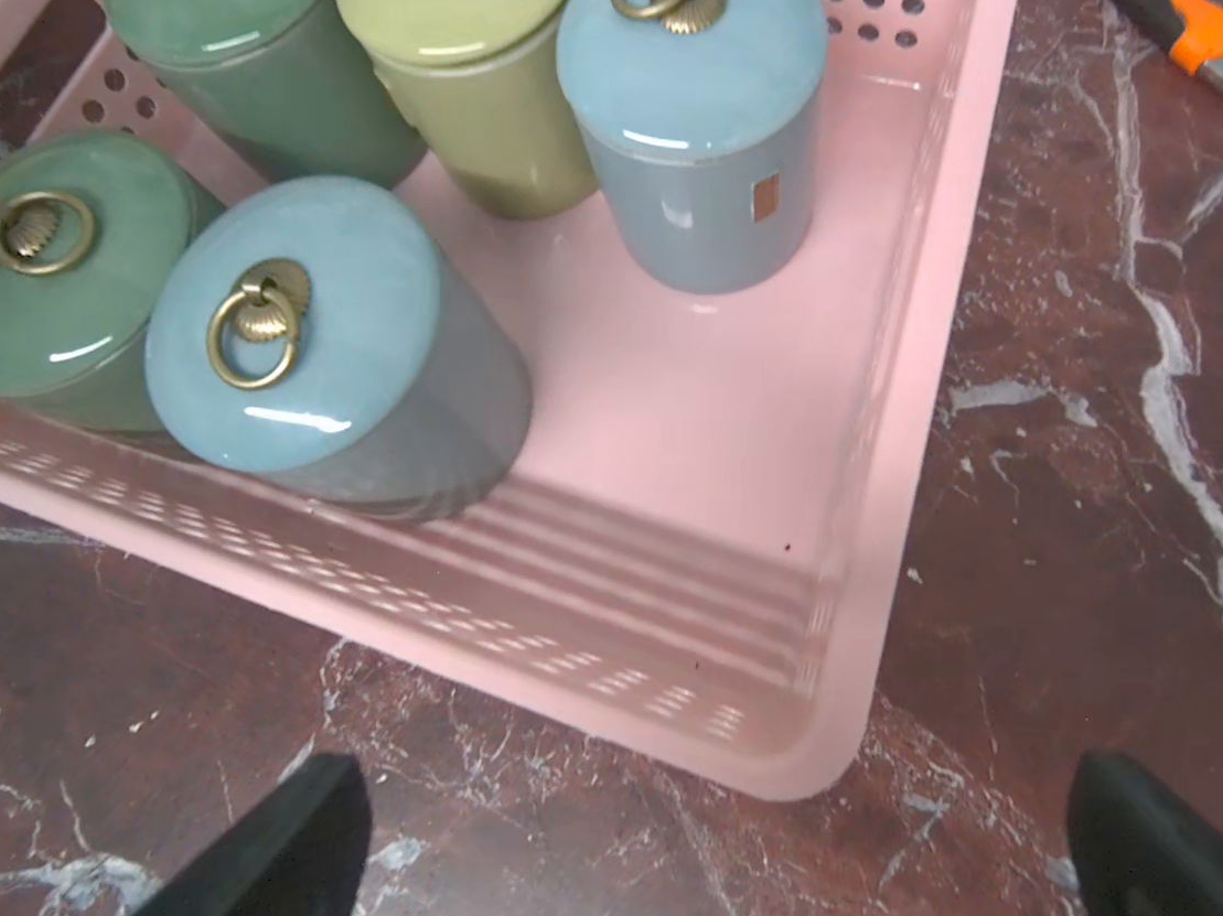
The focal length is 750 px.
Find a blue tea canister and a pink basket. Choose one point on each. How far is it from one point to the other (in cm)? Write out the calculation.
Blue tea canister: at (690, 49), depth ~ 20.7 cm
Pink basket: at (661, 590), depth ~ 24.9 cm
Gap across the image ~ 15.2 cm
Depth gap = 24.9 - 20.7 = 4.2 cm
Total distance = sqrt(gap across the image**2 + depth gap**2) = sqrt(15.2**2 + 4.2**2) = 15.8 cm
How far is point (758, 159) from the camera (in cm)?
21.5
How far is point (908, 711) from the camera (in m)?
0.233
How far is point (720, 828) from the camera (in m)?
0.226
